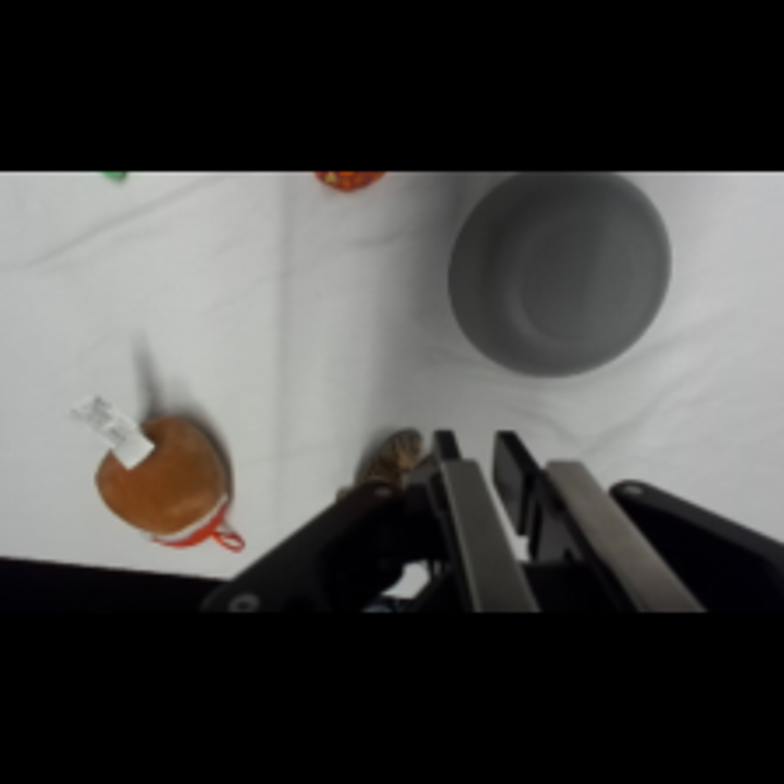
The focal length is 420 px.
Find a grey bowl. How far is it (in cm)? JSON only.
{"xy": [561, 271], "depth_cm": 30.2}
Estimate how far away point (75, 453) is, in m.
0.43
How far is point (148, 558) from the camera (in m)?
0.47
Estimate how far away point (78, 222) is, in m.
0.36
